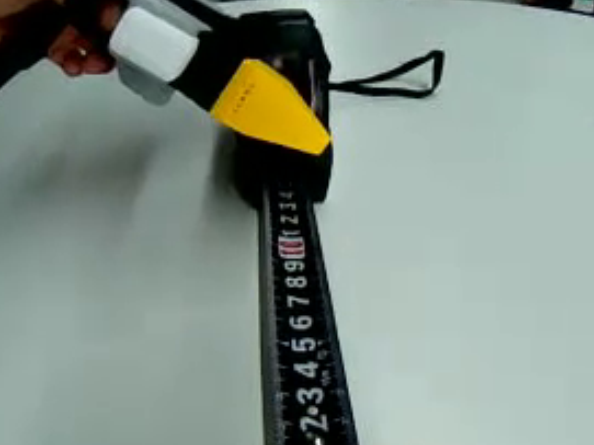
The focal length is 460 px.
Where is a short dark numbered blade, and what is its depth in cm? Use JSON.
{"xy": [312, 441], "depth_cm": 11.9}
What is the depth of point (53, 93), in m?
0.373
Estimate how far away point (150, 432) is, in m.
0.137
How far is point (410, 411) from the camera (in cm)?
14.5
